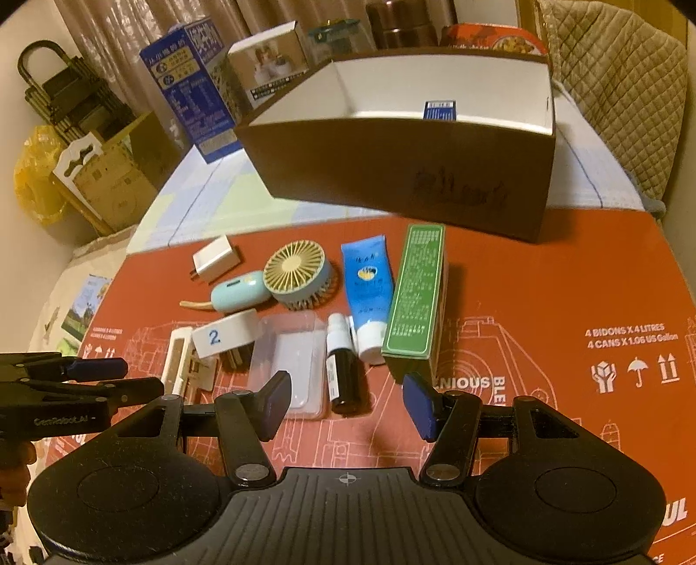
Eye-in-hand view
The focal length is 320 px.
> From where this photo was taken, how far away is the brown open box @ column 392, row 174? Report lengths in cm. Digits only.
29.2
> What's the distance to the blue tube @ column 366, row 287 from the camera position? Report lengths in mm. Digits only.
289
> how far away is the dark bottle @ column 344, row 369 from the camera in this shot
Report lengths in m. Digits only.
0.238
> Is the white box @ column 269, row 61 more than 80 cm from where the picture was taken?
no
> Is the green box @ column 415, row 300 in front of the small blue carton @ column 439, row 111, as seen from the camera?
yes
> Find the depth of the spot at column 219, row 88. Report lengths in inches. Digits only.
17.8
